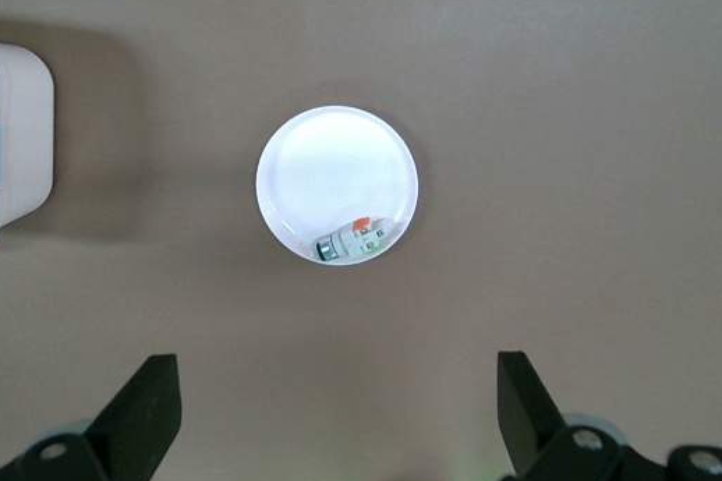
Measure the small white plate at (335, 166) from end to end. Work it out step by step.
Real size ≈ 18.3 cm
Edge pixels: (257, 185), (417, 185)
Size in the image = 417 − 257 = 160 px
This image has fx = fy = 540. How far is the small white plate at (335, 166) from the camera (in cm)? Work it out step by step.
Depth = focal length × real size ÷ size in the image = 540 × 18.3 ÷ 160 = 61.8 cm
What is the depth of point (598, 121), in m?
0.61
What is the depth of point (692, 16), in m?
0.58
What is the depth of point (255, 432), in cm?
68.9
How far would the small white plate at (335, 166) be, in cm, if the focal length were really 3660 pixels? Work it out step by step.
Depth = focal length × real size ÷ size in the image = 3660 × 18.3 ÷ 160 = 418.6 cm
